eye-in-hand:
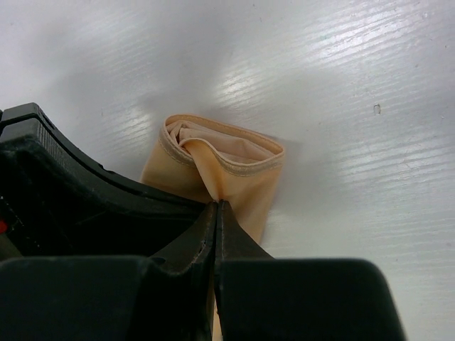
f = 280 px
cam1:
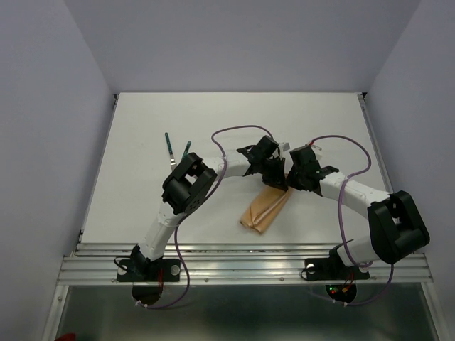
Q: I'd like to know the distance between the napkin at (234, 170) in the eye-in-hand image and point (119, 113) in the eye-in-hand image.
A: approximately 9.3 centimeters
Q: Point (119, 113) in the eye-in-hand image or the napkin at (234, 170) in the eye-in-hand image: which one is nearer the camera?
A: the napkin at (234, 170) in the eye-in-hand image
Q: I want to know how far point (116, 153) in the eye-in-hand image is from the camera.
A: approximately 19.3 centimeters
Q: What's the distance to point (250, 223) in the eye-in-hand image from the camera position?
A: approximately 15.7 centimeters
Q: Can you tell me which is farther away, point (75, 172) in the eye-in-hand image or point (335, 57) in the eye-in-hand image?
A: point (335, 57) in the eye-in-hand image
